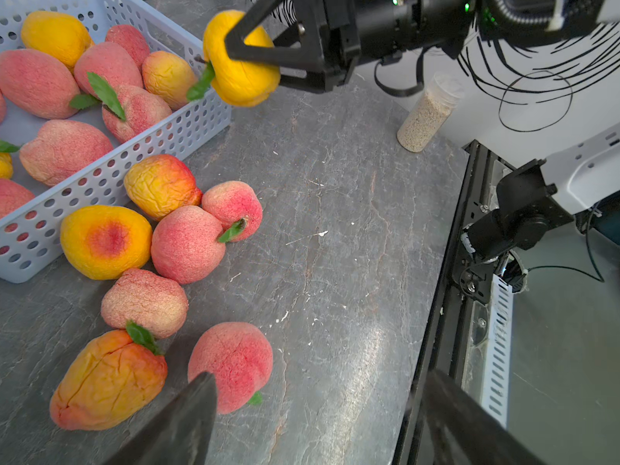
(1) The orange peach located at (107, 383): nearer than 0.29 m to the end effector's fingertips? Answer yes or no.
Solution: yes
(2) Is the pink peach located at (232, 353) on the left or right of the gripper as seen in the photo? Tell me briefly.
Solution: The pink peach located at (232, 353)? left.
(3) If the gripper moves 0.17 m in the direction it points, is it still short of the pink peach located at (232, 353), or not? Answer yes or no.
Solution: no
